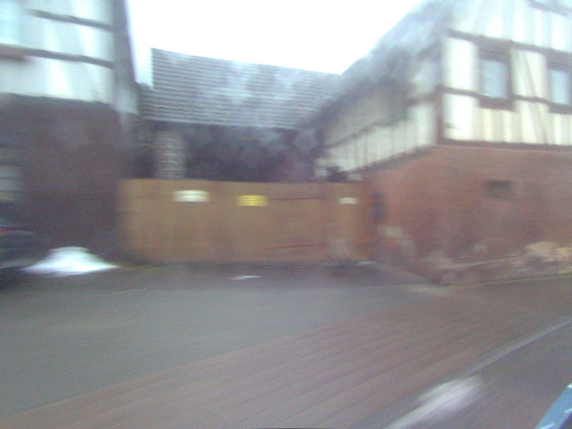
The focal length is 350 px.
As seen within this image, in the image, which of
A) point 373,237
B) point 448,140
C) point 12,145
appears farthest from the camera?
point 373,237

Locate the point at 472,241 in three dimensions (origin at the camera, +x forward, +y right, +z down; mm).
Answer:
(6960, 3695, 513)

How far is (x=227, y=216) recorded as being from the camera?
843 centimetres

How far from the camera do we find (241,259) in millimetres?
8518

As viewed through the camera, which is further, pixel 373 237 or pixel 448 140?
pixel 373 237

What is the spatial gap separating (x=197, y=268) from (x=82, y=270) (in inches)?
87.7

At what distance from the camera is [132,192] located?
7.96 m

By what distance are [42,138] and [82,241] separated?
2184mm

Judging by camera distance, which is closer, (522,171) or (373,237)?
(522,171)

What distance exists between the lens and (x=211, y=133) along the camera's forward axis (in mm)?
13149

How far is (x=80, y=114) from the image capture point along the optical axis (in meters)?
7.56

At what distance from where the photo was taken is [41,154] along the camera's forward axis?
7.38m

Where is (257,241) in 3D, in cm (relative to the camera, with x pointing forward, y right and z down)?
(861, -67, 62)

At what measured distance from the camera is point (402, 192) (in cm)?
797

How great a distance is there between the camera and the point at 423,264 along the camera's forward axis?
283 inches

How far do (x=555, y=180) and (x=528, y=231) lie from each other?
1367mm

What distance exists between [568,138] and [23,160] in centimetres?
1176

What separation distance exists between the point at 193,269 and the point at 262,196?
228 cm

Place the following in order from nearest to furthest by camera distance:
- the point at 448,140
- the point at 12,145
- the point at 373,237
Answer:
the point at 448,140 → the point at 12,145 → the point at 373,237

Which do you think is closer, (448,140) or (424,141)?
(448,140)

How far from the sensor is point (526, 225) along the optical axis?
7438 millimetres

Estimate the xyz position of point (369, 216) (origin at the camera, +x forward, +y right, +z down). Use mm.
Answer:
(9342, 2220, 56)

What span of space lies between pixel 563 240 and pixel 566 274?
29.0 inches
